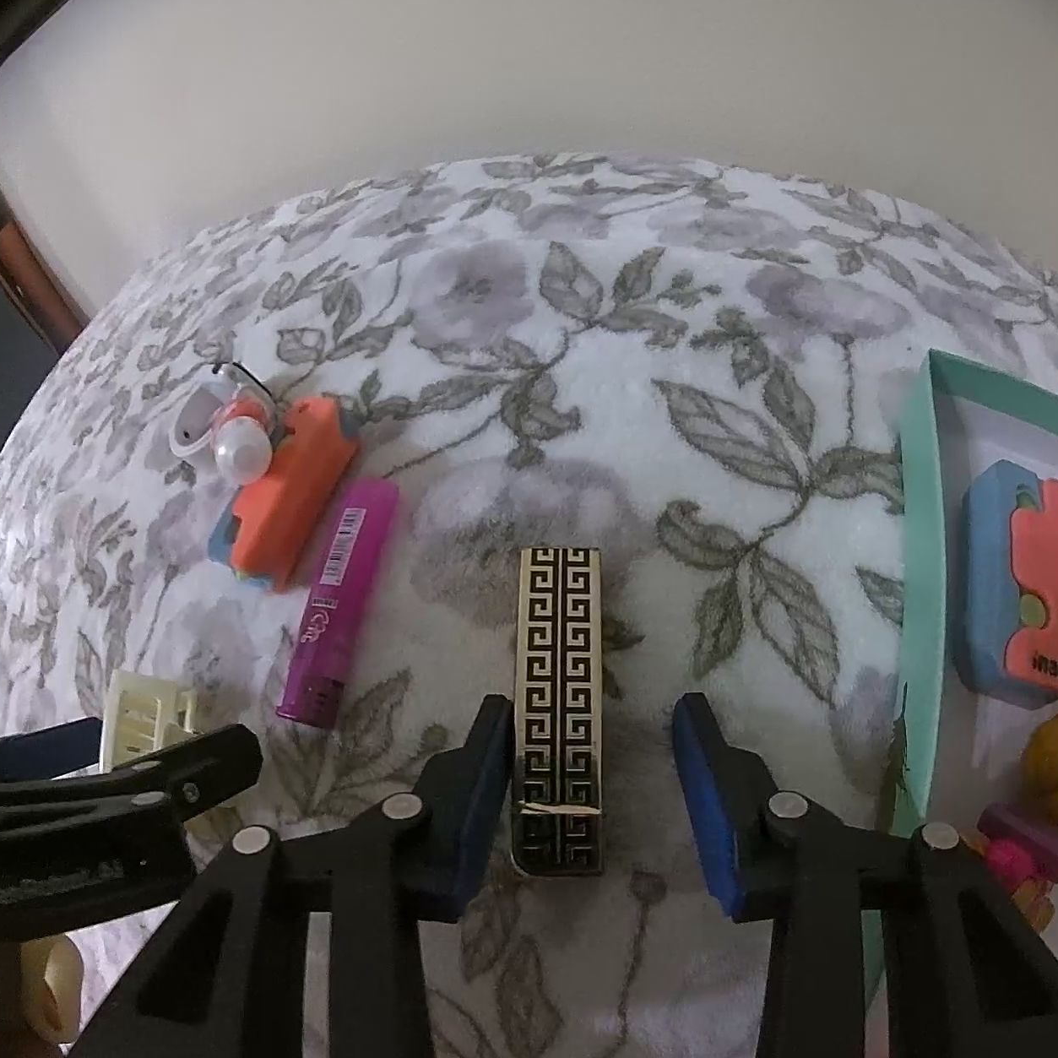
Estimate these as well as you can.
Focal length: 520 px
With 12 o'clock as straight ahead, which is closer to the direction of the blue-and-orange block near (1019, 601) for a viewer in front of the camera looking back at it: 9 o'clock or 3 o'clock? 9 o'clock.
Because of the blue-and-orange block near (1019, 601), which side of the frame is the safe lane, left or right? Left.
